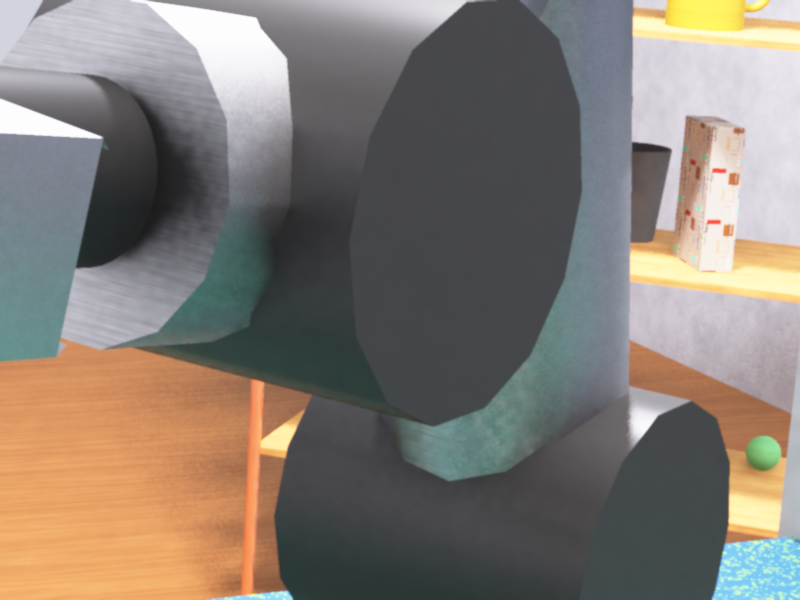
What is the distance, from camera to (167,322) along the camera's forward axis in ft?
1.39

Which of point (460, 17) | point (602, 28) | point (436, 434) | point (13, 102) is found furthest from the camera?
point (436, 434)

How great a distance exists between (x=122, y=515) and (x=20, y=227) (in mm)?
2611

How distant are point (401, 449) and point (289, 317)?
0.558 ft

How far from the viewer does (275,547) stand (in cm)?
281.7

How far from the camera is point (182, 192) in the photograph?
0.42 metres

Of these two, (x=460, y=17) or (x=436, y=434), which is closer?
(x=460, y=17)

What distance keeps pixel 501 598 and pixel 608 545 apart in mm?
36

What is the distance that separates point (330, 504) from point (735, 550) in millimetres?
374

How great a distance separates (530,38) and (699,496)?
0.684 feet

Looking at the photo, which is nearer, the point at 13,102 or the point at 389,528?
the point at 13,102

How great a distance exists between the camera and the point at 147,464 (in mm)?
3140

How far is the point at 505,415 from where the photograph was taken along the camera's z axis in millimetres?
576

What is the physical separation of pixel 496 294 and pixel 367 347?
5.4 centimetres

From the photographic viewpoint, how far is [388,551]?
597mm

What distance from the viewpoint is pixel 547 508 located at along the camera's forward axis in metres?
0.57

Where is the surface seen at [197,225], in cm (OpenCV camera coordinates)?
(-4.3, -1.6, 41.6)

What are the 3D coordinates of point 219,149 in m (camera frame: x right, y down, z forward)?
(-0.038, -0.032, 0.412)

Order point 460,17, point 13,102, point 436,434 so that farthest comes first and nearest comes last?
1. point 436,434
2. point 460,17
3. point 13,102

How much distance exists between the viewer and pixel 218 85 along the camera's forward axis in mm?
414

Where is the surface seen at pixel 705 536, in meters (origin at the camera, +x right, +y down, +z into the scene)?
(0.099, 0.076, 0.631)

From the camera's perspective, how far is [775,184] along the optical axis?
3.67m

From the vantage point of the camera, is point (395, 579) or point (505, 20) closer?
point (505, 20)
